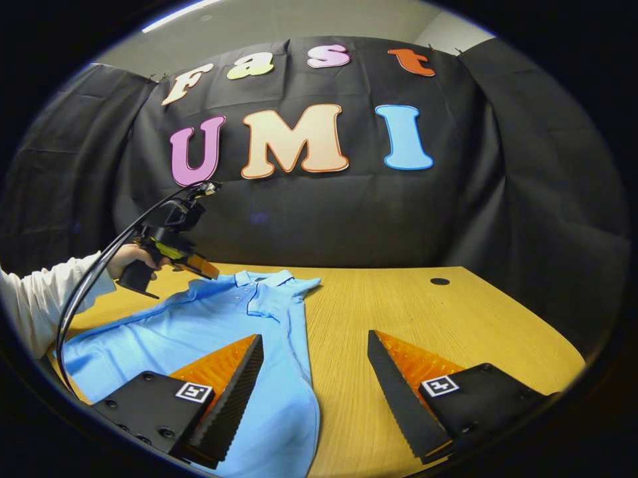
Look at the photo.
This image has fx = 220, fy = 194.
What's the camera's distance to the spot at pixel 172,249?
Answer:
~28.2 cm
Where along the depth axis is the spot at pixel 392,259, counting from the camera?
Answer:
~68.6 cm
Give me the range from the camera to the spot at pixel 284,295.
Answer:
~44.2 cm
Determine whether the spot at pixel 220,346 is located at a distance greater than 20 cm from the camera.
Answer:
Yes
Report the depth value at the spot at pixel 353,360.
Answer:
~24.3 cm
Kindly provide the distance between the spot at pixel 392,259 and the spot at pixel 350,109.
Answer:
~61.3 cm
